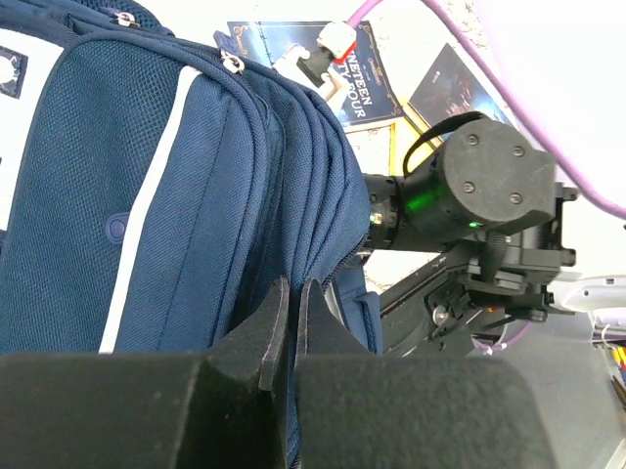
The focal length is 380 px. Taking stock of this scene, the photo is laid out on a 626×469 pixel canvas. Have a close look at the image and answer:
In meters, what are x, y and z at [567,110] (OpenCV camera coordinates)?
(0.432, -0.221, 0.651)

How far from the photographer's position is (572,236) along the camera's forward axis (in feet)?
0.844

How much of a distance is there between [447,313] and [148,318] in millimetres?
477

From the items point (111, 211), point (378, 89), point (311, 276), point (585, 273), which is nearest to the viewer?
point (311, 276)

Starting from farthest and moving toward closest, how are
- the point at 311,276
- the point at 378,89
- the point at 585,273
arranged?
the point at 378,89, the point at 585,273, the point at 311,276

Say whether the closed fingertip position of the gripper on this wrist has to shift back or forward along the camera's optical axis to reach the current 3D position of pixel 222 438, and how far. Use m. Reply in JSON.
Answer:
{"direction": "back", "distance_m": 0.103}

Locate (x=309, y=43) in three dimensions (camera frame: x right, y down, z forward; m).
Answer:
(-0.008, -0.242, 0.471)

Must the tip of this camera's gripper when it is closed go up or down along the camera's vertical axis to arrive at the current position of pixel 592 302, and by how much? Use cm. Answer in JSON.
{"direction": "down", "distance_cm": 4.5}

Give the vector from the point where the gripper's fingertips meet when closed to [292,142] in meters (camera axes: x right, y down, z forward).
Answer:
(-0.003, -0.059, 0.009)

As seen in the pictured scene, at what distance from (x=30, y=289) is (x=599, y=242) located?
1.108ft

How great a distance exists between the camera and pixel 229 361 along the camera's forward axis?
7.4cm

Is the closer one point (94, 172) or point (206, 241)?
point (206, 241)

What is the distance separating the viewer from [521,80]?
682 mm

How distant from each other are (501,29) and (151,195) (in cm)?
73.9

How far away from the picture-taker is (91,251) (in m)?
0.183

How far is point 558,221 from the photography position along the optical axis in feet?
0.860

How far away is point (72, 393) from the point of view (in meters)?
0.031

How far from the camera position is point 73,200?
0.602ft

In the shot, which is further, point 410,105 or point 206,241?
point 410,105

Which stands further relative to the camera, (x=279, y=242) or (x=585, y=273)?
(x=585, y=273)

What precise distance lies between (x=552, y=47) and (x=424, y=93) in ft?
0.915

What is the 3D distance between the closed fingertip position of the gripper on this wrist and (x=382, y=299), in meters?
0.381

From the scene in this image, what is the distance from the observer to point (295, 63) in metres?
0.243

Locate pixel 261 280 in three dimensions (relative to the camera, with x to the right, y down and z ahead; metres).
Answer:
(-0.022, 0.017, 0.155)

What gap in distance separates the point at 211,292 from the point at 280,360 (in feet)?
0.262

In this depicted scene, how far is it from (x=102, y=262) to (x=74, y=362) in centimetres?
16.9

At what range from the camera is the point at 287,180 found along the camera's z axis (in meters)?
0.152
